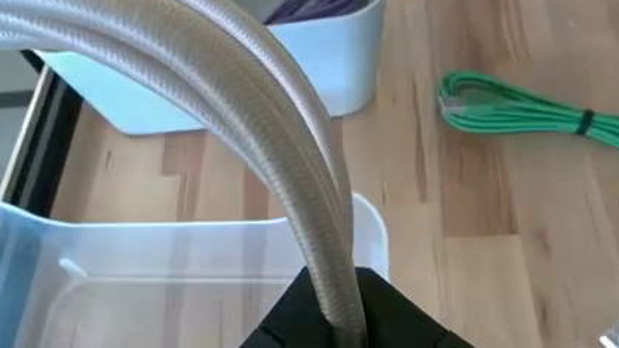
1. How far from the camera would you say the point at x=164, y=150 is? Roughly is fine. Reply in plain English.
The point at x=164, y=150 is at a depth of 12 inches.
2. distance camera the point at x=275, y=101
Roughly is fine. Reply in plain English.
From the look of it, the point at x=275, y=101 is 3 inches from the camera.
3. Is the point at x=267, y=100 nearer to the camera than the point at x=120, y=173, or the other way round? Reply in plain English.
Of the point at x=120, y=173 and the point at x=267, y=100, the camera is closer to the point at x=267, y=100.
4. From this vantage point, how far off is the point at x=610, y=281? Roughly is fine. Reply in plain English.
The estimated depth of the point at x=610, y=281 from the camera is 9 inches.
5. What's the range from the camera to the point at x=125, y=14? Roughly is fine. Reply in plain English.
The point at x=125, y=14 sits 3 inches from the camera.
